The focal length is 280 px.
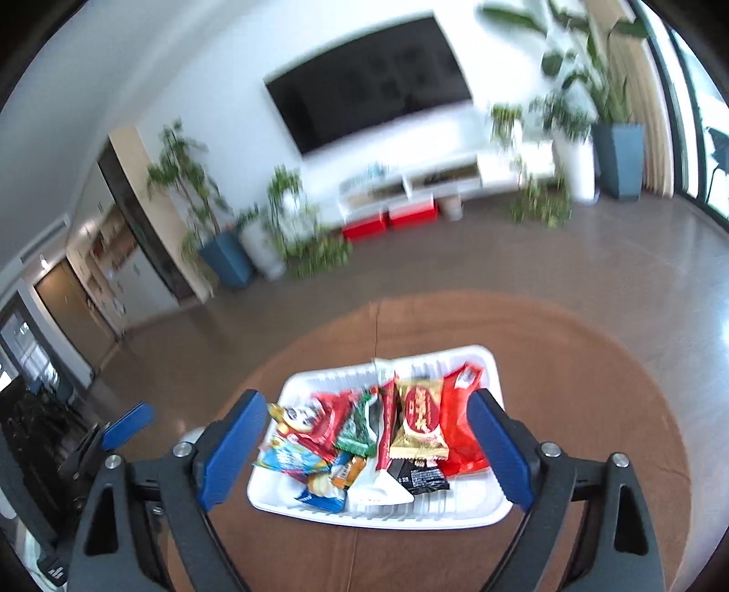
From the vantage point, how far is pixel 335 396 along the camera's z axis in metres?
0.301

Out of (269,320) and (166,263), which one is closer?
(269,320)

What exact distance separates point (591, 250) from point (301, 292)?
185.1 cm

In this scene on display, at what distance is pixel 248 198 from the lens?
7.279ft

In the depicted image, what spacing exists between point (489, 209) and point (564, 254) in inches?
31.52

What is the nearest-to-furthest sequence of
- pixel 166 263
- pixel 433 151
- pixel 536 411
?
pixel 536 411
pixel 433 151
pixel 166 263

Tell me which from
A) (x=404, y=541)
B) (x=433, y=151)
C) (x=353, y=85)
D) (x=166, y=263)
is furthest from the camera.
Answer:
(x=166, y=263)

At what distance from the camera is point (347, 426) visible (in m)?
0.271

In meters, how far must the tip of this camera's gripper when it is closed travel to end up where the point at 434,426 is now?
0.132

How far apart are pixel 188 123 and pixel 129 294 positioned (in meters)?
2.683

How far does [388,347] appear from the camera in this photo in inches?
16.64

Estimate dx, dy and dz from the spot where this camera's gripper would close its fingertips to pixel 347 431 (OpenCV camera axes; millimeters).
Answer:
(-20, 82, 136)

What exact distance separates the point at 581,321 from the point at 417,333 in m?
0.249

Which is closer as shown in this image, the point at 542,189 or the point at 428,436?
the point at 428,436

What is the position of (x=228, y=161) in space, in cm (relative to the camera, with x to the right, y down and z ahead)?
(-122.4, -136.4, 199.0)

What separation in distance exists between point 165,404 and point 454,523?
214.5 cm

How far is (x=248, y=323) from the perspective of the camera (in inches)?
75.64

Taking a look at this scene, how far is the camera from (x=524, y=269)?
1191mm

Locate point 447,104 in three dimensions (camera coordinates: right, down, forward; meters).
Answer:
(0.567, -1.471, 1.478)

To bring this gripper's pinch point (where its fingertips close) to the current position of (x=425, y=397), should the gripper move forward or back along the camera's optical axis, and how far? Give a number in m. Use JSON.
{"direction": "forward", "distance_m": 0.123}

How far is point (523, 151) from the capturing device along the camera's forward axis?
1.377m

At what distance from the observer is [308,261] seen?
2.197 metres

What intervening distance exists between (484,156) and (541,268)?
0.877 m

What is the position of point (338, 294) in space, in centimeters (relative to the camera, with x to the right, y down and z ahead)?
(-16.5, -12.5, 169.6)

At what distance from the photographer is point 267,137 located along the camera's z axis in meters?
1.848

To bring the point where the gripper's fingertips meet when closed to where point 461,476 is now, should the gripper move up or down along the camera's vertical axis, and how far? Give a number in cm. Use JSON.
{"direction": "down", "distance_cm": 11.6}
